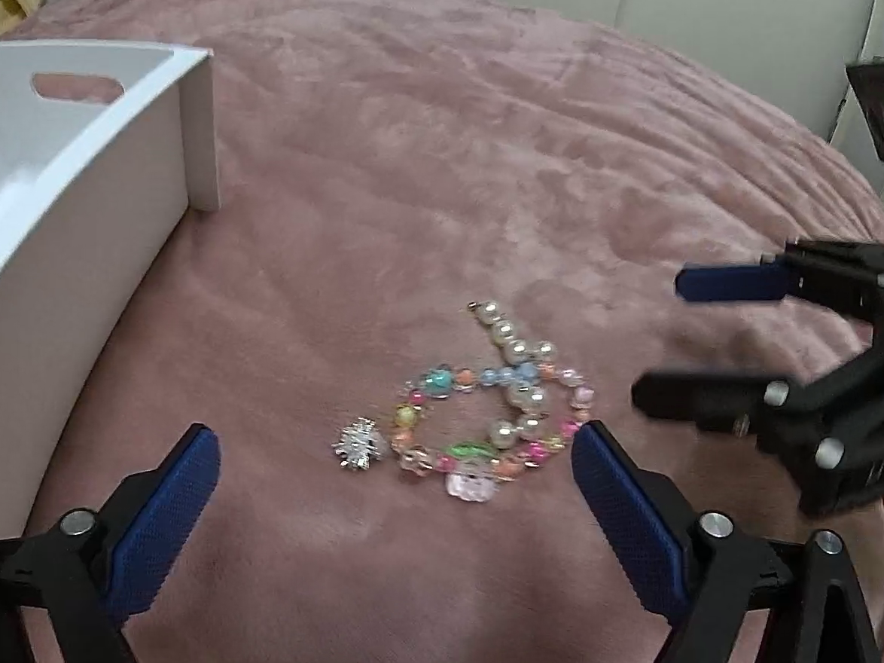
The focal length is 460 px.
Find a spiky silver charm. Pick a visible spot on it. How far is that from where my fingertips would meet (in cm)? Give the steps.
Where the fingertips would meet: at (390, 421), depth ≈ 13.1 cm
Spiky silver charm: at (361, 445), depth ≈ 17.0 cm
Forward = object depth - fingertip depth = 17.0 - 13.1 = 3.9 cm
Right of the fingertips ≈ -1.1 cm
Down from the fingertips ≈ 2.0 cm
Straight-line distance = √(forward² + right² + down²) = √(3.9² + (-1.1)² + 2.0²) = 4.5 cm
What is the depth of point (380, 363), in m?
0.194
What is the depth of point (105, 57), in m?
0.176
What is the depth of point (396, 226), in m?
0.248
